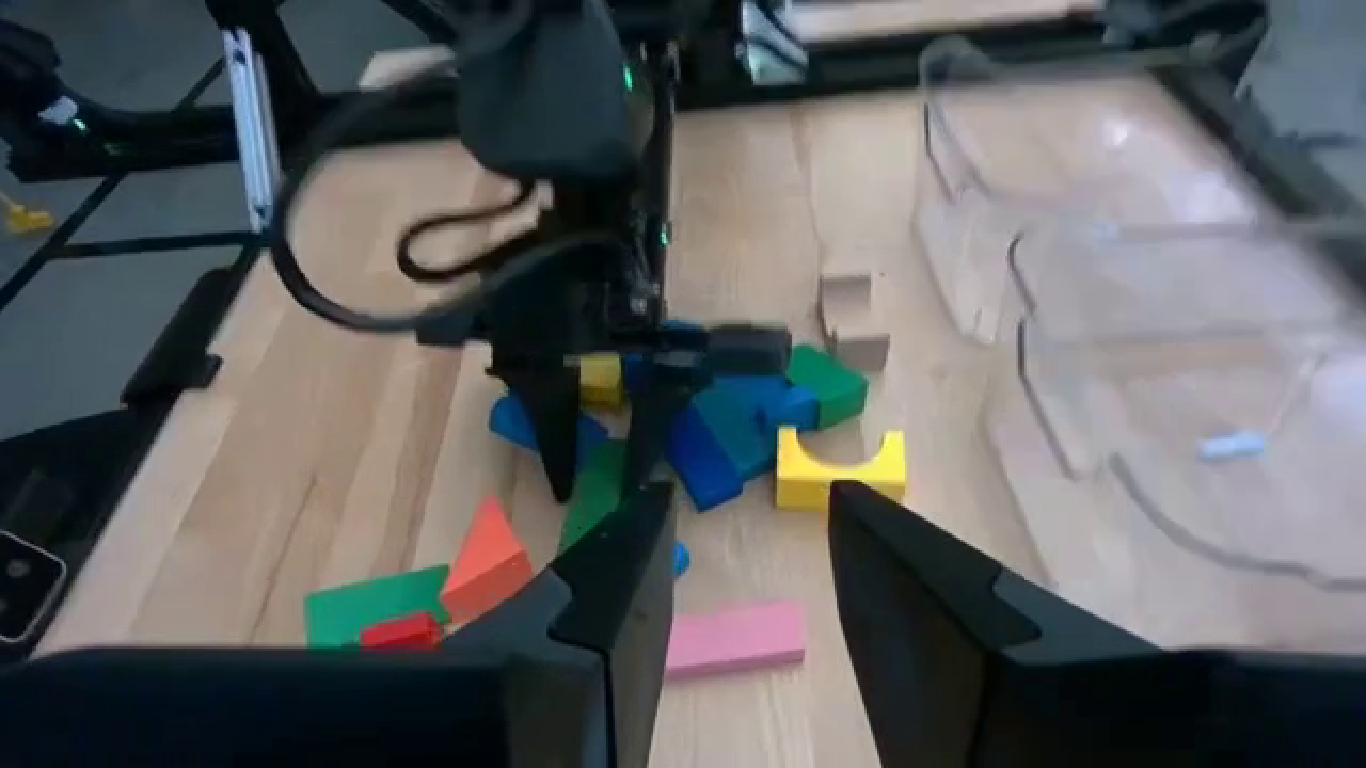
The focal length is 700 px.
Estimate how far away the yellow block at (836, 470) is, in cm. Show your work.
Physical span ≈ 5.9 cm
Edge pixels: (778, 468), (906, 473)
Apparent span = √((906 - 778)² + (473 - 468)²) = 128 px
Distance = focal length · physical span / apparent span = 700 · 5.9 / 128 = 32.3 cm
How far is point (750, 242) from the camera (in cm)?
48.3
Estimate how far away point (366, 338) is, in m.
0.458
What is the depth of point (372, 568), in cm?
35.1
